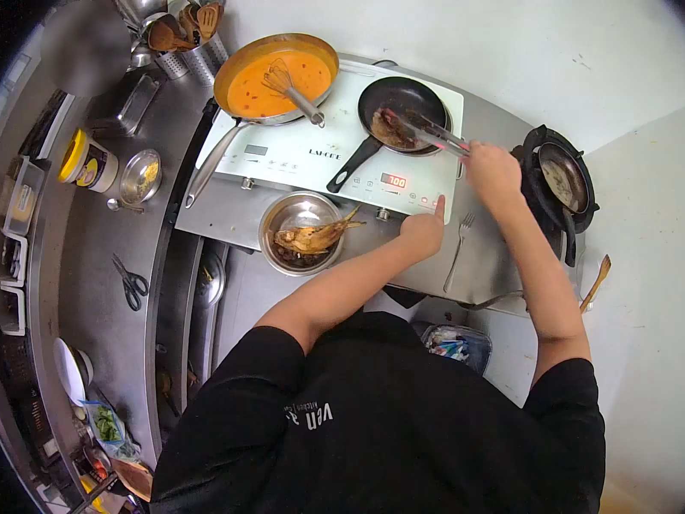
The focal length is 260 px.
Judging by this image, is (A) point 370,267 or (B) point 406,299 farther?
(B) point 406,299

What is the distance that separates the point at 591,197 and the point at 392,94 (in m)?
0.59

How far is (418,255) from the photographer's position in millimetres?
395

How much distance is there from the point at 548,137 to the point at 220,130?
81.0cm

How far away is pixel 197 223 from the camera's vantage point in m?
0.57

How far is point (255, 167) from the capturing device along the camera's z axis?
1.723 ft

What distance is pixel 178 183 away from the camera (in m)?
0.62

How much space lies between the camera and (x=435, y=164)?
0.55 meters

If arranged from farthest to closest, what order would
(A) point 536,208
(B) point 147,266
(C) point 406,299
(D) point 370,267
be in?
1. (C) point 406,299
2. (B) point 147,266
3. (A) point 536,208
4. (D) point 370,267

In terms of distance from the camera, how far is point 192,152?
24.72 inches

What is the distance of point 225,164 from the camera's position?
0.52m

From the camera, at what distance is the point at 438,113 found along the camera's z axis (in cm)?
54.1

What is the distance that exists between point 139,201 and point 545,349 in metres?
1.01

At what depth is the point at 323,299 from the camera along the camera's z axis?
0.33 metres

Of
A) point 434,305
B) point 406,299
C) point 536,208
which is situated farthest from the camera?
point 434,305

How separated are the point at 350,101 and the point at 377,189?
0.760 ft

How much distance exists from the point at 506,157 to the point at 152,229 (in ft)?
2.70

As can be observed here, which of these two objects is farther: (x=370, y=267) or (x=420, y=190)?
(x=420, y=190)

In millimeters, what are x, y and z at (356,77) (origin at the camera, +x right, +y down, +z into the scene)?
(28, -448, 546)

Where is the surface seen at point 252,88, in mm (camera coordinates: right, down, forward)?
(-217, -396, 500)

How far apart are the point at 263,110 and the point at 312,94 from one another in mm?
113

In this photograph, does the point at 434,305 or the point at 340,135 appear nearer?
the point at 340,135

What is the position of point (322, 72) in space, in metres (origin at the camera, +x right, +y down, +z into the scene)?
(-0.055, -0.433, 0.505)
